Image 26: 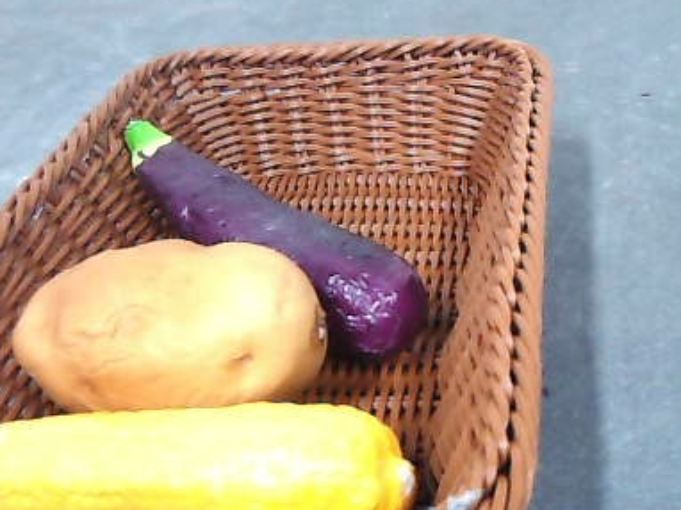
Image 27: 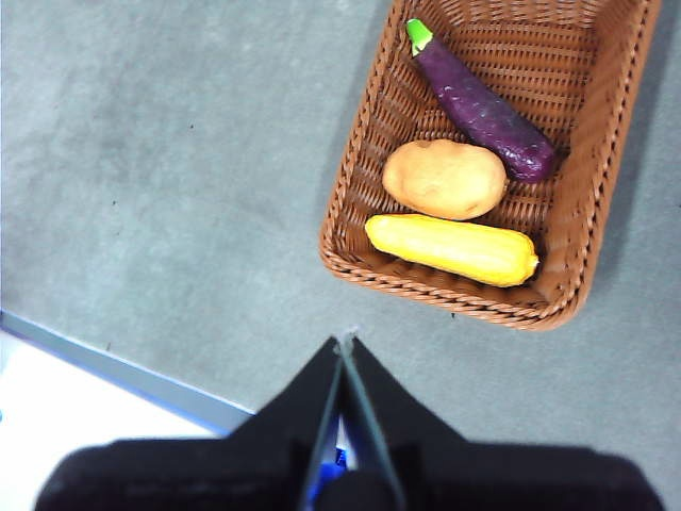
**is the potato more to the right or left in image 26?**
Left

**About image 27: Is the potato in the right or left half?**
Right

